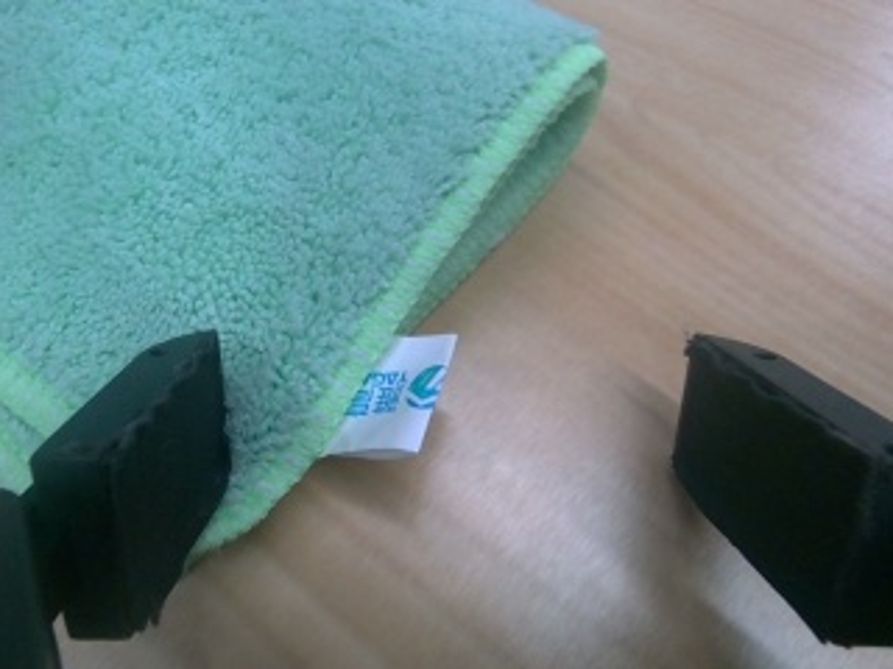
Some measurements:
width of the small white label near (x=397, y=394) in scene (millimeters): 11
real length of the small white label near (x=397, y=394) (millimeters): 19
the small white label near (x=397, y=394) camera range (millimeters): 89
